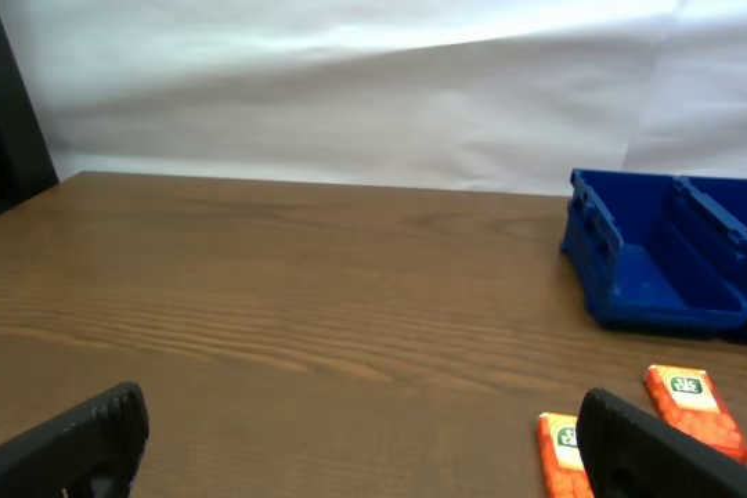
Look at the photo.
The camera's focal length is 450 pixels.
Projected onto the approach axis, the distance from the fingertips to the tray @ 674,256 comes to 31.3 centimetres.
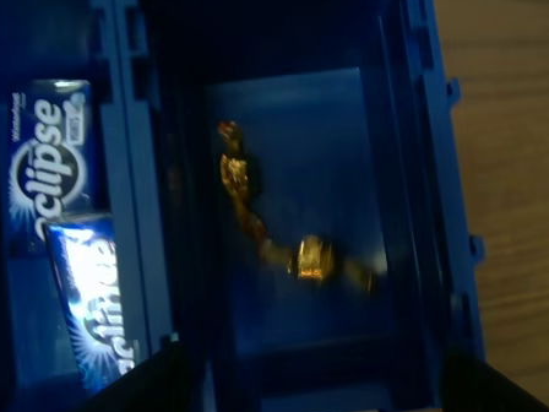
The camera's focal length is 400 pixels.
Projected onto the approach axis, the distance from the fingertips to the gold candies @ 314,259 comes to 8.4 centimetres.
